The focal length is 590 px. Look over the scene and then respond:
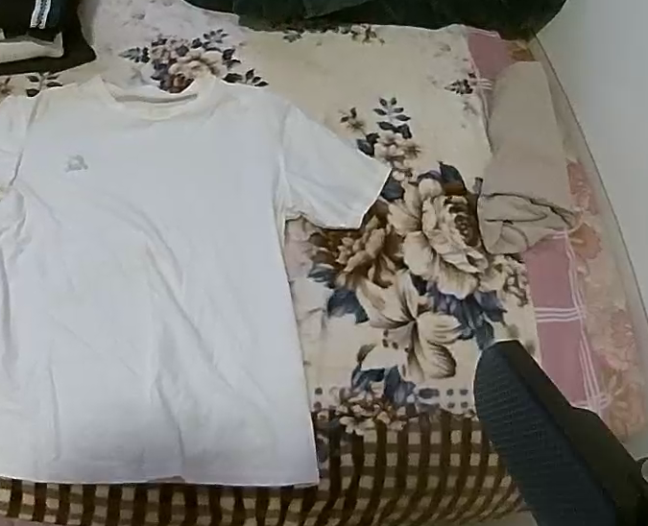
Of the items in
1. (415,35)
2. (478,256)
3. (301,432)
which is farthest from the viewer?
(415,35)

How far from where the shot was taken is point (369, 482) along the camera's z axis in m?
0.583

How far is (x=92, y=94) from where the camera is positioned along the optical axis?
73.7cm

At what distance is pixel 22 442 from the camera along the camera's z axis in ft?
1.641

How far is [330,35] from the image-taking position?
893mm

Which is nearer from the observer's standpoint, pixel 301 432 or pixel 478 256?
pixel 301 432

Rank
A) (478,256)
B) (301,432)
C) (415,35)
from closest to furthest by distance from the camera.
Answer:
(301,432) < (478,256) < (415,35)

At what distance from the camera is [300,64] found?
84.8cm

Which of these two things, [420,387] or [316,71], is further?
[316,71]

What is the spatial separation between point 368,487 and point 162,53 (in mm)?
654

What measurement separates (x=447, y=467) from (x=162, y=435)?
297 mm

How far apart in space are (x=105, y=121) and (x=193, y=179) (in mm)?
152

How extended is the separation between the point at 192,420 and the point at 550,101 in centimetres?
71.4

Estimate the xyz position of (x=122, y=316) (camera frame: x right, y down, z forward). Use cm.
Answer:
(-20.5, 5.9, 58.7)

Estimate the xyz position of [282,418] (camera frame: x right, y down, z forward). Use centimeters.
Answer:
(-3.7, 15.4, 57.5)

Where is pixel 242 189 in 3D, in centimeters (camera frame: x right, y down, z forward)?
(-9.8, -8.8, 70.3)

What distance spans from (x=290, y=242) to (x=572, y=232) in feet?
1.410

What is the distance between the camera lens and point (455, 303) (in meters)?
0.704

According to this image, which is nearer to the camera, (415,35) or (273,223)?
(273,223)

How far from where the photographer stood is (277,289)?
0.645 meters

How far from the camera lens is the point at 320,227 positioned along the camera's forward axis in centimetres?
71.0

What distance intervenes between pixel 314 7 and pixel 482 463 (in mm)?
675

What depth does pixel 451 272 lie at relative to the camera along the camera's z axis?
72.4 centimetres
